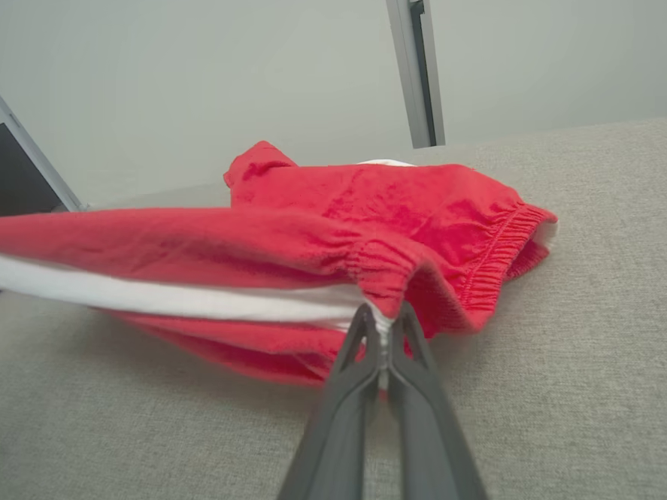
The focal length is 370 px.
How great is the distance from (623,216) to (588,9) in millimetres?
520

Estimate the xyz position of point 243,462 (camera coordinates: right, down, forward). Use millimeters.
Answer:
(-44, 103, 177)

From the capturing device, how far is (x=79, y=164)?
3.514 ft

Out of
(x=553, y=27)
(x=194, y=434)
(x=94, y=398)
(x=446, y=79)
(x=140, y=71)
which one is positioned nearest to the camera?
(x=194, y=434)

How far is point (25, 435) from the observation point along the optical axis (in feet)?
0.79

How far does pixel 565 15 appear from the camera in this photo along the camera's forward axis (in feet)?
1.85

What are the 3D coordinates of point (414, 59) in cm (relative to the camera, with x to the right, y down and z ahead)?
(14.7, -34.4, 68.2)

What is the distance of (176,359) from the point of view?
0.25 meters

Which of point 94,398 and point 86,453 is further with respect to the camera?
point 94,398

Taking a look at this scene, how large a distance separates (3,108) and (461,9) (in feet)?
3.51

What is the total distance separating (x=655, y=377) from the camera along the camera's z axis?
14.0 centimetres

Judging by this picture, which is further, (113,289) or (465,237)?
(465,237)

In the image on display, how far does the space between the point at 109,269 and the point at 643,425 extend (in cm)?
22.4

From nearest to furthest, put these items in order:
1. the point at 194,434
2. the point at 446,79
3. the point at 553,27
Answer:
the point at 194,434
the point at 553,27
the point at 446,79

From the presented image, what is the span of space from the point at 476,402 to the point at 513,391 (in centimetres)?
1.8

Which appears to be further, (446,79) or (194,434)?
(446,79)

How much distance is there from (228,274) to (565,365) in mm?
152

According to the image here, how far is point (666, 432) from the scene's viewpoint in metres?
0.12

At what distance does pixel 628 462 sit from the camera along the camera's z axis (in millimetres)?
121

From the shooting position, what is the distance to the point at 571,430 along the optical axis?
0.14 m

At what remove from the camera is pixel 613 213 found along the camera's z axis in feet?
0.75

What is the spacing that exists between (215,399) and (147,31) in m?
0.84

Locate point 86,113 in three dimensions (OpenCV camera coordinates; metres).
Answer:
(-0.586, -0.322, 0.964)
